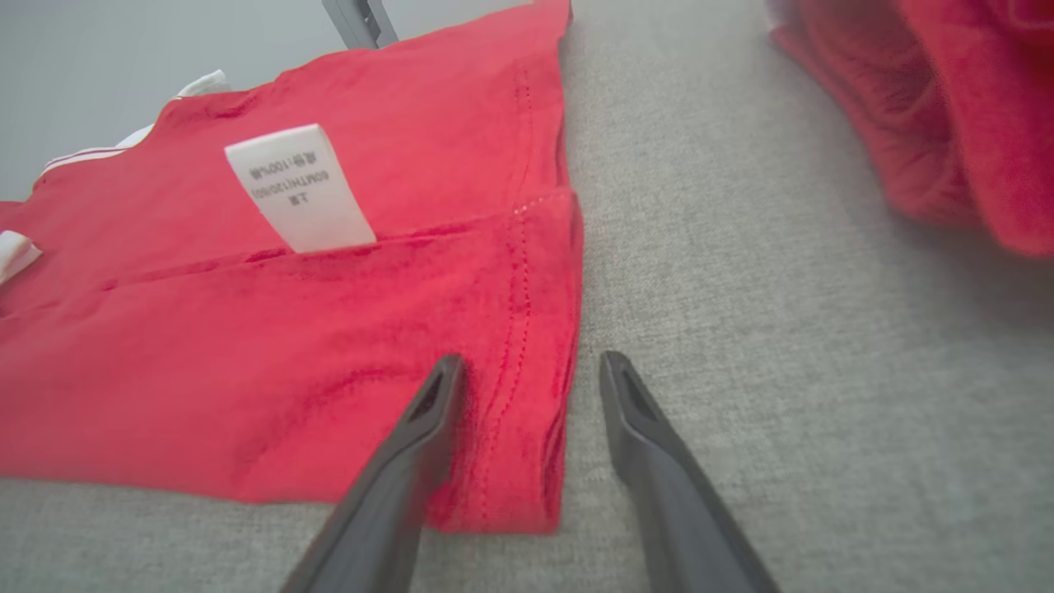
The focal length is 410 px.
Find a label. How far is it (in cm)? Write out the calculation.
Pixel: (299, 188)
Edge pixels: (271, 134), (325, 249)
Span in pixels = sqrt((325 - 271)^2 + (249 - 134)^2) = 127 px
Real span ≈ 3.1 cm
Depth = focal length * real span / span in pixels = 410 * 3.1 / 127 = 10.0 cm
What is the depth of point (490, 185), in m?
0.132
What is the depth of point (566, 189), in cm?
11.3
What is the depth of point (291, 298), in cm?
12.8
